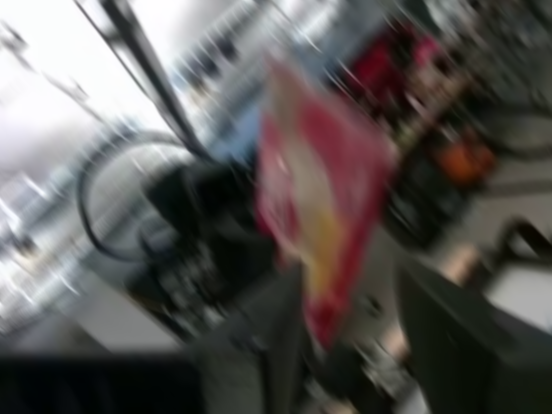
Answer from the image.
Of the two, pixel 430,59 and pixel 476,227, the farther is pixel 430,59.
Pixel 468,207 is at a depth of 2.7 m.
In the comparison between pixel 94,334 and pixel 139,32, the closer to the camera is pixel 139,32.
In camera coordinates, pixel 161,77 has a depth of 2.6 m.
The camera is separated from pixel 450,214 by 2.8 m.
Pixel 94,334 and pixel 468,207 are 4.6 m apart.
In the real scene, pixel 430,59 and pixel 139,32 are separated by 2.7 m, point to point.
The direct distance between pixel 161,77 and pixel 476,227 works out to 2.4 m.
